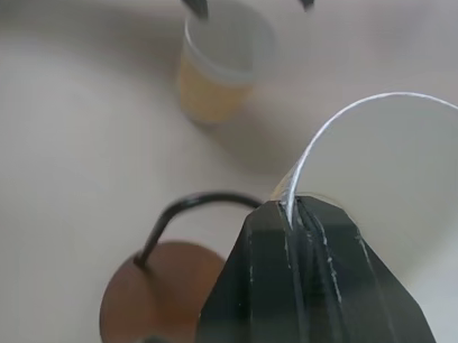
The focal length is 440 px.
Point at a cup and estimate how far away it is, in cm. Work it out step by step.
Position in the image: (205, 86)
Endpoints: (218, 123), (235, 1)
Size in pixels = sqrt((235 - 218)^2 + (123 - 1)^2) = 123 px
True size: about 10.0 cm
Distance from the camera = focal length * true size / size in pixels = 440 * 10.0 / 123 = 35.8 cm
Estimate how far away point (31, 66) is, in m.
0.353
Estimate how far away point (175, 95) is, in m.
0.387
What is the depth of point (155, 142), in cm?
36.3
